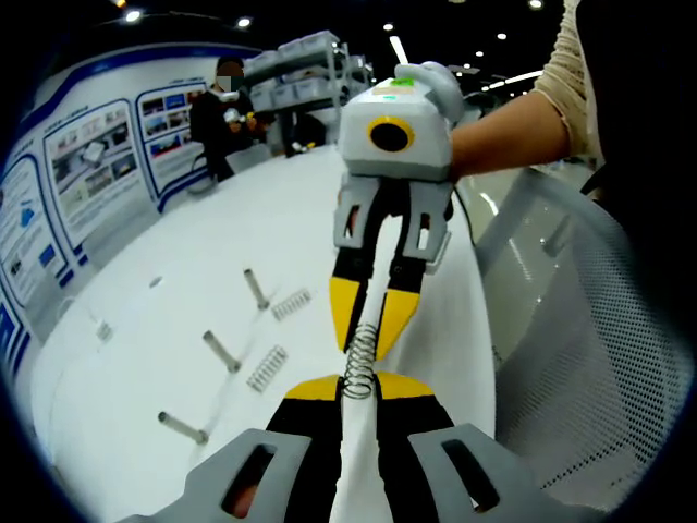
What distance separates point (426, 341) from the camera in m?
0.220

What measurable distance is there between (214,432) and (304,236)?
0.353 metres

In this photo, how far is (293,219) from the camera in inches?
19.73

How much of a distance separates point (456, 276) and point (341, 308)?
0.688ft

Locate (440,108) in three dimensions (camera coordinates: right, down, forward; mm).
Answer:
(56, -101, 114)

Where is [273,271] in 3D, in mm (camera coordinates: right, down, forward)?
(-122, 7, 348)

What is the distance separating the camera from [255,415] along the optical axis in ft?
0.555

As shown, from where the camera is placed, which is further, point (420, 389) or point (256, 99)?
point (256, 99)

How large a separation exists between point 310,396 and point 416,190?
0.470ft

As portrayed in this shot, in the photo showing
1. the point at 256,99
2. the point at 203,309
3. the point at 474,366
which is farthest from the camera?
the point at 256,99

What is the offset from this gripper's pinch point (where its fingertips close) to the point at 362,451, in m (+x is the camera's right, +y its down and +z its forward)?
(0.004, 0.088, 0.025)

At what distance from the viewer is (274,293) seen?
305 millimetres

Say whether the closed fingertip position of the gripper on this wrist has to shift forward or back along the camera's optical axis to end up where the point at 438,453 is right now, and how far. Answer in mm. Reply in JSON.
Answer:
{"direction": "back", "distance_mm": 72}

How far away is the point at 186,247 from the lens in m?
0.474

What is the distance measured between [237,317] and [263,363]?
0.316ft

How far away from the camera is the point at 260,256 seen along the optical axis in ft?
1.276

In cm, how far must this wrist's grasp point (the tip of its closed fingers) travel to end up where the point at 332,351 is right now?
11.6

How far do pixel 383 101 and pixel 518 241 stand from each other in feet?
0.911

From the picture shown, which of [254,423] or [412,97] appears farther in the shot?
[254,423]

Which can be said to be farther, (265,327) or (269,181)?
(269,181)

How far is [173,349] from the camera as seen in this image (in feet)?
0.756

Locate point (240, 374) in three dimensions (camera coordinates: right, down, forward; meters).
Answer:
(-0.119, 0.114, 0.206)

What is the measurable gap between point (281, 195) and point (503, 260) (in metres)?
0.618

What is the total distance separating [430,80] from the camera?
0.104 m

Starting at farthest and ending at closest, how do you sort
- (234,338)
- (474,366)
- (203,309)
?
(203,309) → (234,338) → (474,366)

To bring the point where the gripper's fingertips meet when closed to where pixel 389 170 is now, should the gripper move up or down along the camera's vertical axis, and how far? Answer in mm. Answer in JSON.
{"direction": "up", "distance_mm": 126}

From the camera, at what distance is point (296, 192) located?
2.206 ft
